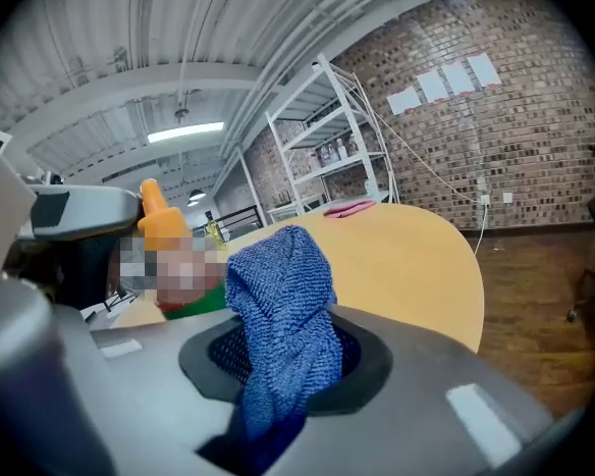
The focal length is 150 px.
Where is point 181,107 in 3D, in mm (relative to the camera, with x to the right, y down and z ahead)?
(-1551, -1736, 1327)

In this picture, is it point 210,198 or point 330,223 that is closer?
point 330,223

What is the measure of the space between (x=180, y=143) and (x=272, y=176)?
6.937ft

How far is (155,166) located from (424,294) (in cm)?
432.7

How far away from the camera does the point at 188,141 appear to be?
2.44 m

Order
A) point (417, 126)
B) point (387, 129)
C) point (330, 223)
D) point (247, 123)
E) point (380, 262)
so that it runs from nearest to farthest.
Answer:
1. point (380, 262)
2. point (330, 223)
3. point (417, 126)
4. point (387, 129)
5. point (247, 123)

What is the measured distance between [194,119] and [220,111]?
53.6cm

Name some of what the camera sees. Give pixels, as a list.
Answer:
- blue terry cloth (280,300)

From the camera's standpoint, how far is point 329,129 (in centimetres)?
145.0

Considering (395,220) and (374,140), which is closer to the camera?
(395,220)

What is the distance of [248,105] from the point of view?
6.720ft

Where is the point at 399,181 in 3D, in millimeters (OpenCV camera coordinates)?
(1119, -591, 1437)

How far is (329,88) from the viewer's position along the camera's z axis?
118.8 centimetres

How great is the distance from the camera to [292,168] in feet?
8.23

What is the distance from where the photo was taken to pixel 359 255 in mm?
265

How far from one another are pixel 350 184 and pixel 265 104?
2172mm

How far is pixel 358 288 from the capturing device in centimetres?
18.6

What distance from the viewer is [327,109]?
159.4 cm
